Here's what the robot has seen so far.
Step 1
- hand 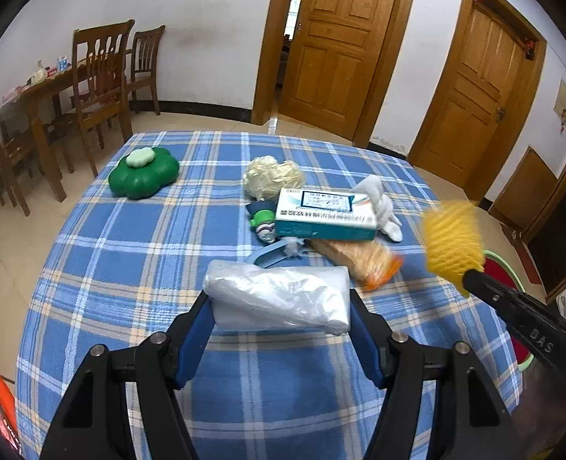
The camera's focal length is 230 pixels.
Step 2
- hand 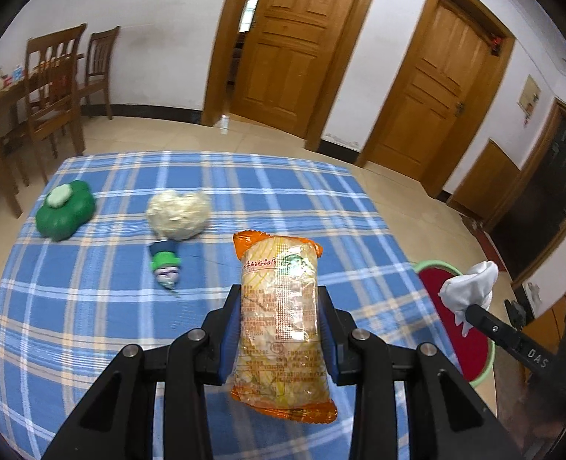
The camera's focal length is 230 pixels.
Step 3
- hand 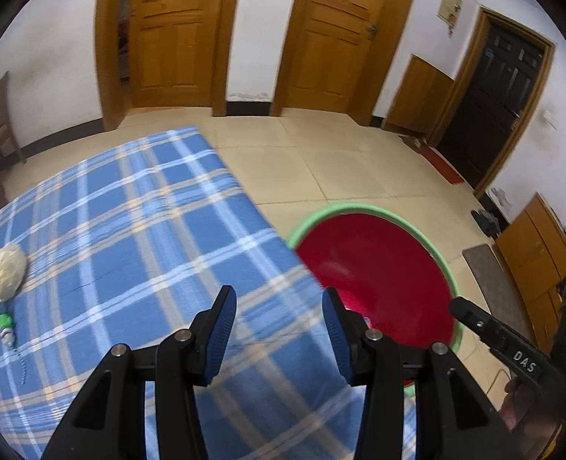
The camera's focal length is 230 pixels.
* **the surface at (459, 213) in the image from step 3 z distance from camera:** 138.3 centimetres
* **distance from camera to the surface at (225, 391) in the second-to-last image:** 14.2 centimetres
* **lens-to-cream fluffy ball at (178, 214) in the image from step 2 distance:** 20.3 centimetres
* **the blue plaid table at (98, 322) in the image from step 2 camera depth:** 14.3 centimetres
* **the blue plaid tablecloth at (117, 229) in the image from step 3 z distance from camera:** 18.4 centimetres
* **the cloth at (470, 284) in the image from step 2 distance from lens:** 14.5 centimetres
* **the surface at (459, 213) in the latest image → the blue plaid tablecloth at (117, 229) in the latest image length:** 194.8 centimetres
